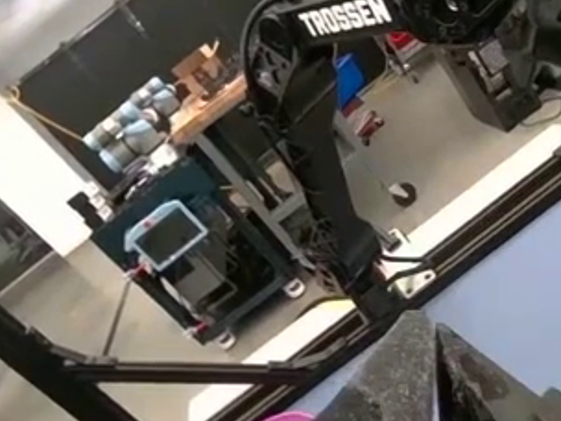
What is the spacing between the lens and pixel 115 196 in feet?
9.643

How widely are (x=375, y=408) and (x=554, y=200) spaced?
2.474 feet

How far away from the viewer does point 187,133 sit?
2.765 metres

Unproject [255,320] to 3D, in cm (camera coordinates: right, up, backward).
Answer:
(-11.2, -53.9, -295.9)

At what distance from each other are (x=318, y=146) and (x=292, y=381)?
1.187ft

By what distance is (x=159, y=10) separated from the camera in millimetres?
4355

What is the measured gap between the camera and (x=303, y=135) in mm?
544

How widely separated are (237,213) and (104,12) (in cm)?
247.1

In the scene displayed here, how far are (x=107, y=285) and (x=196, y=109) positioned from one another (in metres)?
2.149

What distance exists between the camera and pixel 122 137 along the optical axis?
2.764 meters

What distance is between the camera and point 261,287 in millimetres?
3019

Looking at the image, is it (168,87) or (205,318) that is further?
(168,87)

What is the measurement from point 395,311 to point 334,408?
725 millimetres

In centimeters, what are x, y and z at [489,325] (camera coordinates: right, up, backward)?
(23.7, -13.1, -64.7)

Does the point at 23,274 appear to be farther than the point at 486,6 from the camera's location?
Yes

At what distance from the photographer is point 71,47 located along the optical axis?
4460mm

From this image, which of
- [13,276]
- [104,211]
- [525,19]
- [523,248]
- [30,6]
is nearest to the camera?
[525,19]

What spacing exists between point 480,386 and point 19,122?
5347 mm

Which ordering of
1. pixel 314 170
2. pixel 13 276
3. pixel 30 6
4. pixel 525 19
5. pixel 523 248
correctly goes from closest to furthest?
pixel 525 19 < pixel 314 170 < pixel 523 248 < pixel 30 6 < pixel 13 276

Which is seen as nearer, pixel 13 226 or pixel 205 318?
pixel 205 318

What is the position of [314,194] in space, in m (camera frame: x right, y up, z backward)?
(0.037, 0.016, -0.612)

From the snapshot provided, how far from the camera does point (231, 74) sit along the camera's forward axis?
3198 mm

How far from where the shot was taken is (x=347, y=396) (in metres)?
0.072
